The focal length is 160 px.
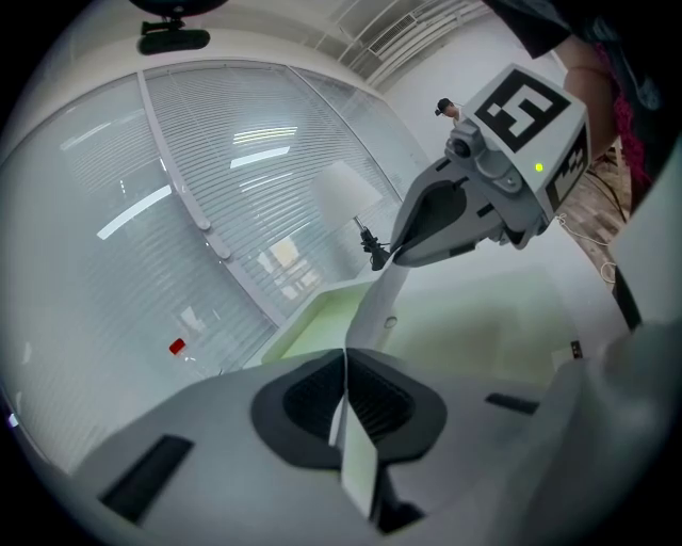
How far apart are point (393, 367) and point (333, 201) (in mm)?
423

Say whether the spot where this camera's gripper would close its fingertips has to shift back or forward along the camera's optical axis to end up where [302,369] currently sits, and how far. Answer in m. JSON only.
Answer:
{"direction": "back", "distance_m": 0.035}

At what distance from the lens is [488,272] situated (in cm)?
21.6

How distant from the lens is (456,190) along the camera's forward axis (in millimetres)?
120

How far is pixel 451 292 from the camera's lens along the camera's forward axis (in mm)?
245

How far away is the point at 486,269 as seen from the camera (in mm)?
224

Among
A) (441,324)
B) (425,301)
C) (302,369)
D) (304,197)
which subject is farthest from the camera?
(304,197)

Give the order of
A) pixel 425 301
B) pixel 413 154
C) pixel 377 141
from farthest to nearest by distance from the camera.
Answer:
pixel 413 154
pixel 377 141
pixel 425 301

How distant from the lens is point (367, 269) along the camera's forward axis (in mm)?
618

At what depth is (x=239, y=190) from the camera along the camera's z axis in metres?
0.418

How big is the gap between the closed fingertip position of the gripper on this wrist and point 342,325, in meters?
0.235

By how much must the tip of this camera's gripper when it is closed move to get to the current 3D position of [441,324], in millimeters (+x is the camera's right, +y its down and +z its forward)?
(138, 23, 100)

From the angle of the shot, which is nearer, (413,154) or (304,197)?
(304,197)

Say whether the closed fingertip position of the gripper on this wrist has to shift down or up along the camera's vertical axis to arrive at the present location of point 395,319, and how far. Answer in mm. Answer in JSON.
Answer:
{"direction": "down", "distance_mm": 30}

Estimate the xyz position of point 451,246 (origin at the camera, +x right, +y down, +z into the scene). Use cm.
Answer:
(8.8, -2.1, 11.5)

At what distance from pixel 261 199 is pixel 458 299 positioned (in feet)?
1.899

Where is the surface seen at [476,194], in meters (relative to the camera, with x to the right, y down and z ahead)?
(0.112, -0.065, 0.103)

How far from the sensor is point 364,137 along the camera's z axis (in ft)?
3.068

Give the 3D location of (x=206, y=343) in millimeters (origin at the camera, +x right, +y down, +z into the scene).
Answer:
(-336, 175, 306)

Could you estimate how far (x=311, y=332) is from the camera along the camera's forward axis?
37.8 cm

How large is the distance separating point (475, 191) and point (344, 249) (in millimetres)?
542

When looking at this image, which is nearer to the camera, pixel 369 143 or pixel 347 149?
pixel 347 149

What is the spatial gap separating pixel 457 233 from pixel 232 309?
473mm

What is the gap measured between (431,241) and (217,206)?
0.527 meters

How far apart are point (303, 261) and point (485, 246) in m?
0.493

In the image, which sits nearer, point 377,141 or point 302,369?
point 302,369

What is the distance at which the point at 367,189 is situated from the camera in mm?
408
